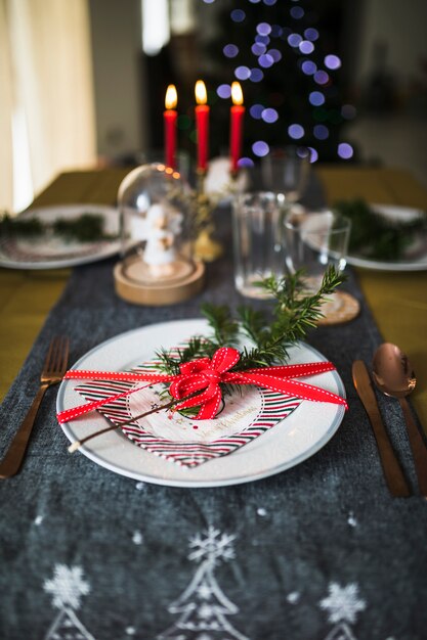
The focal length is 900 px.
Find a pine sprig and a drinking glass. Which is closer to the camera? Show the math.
Pine sprig: at (259, 324), depth: about 99.4 cm
Drinking glass: at (257, 240), depth: about 115.6 cm
Depths: 99.4 < 115.6
Closer: pine sprig
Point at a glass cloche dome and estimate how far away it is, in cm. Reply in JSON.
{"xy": [156, 237], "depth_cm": 113.0}
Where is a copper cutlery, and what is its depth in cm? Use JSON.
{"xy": [380, 431], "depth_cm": 82.9}
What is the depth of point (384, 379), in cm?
90.7
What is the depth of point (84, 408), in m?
0.82
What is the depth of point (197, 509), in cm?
74.8
